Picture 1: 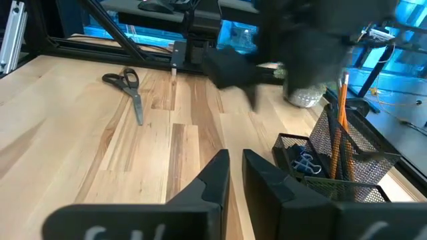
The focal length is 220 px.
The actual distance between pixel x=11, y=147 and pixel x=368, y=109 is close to 0.692 m.
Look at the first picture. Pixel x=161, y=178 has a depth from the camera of 0.276 m.
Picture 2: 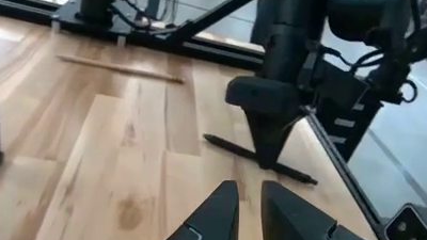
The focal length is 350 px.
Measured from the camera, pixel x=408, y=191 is 2.104 m away.
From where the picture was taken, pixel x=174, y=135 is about 0.416 m away.
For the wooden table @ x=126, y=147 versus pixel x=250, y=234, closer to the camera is pixel x=250, y=234.
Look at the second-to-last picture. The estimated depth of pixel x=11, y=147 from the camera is 0.273 m.
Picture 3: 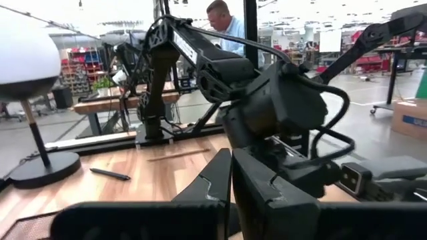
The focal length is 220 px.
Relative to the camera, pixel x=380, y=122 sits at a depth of 3.137 m.
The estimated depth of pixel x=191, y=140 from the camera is 0.748 m.
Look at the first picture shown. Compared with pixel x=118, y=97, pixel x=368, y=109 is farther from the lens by 0.125 m.
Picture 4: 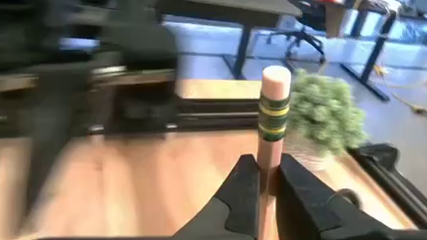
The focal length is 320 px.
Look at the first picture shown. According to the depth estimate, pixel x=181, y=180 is 0.281 m from the camera.
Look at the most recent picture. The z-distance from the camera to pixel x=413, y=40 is 4.591 m.
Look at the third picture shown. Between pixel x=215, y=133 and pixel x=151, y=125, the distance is 0.225 m.
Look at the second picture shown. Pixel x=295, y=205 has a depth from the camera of 0.083 m.
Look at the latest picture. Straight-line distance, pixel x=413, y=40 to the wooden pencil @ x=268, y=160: 5.526 m.
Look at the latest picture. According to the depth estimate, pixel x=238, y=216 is 0.065 m from the camera.
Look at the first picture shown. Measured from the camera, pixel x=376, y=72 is 2.755 m away.
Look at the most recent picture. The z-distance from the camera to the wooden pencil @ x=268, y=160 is 0.094 m.
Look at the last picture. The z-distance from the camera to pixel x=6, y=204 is 0.367 m.
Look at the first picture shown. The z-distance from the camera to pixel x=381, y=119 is 2.539 m.
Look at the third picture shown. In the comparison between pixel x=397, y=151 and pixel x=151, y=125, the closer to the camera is pixel x=151, y=125.
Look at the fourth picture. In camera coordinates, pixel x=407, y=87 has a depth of 3.269 m.
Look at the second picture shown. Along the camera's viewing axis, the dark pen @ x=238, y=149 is 0.417 m out.
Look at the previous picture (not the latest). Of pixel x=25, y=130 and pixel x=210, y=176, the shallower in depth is pixel x=210, y=176.
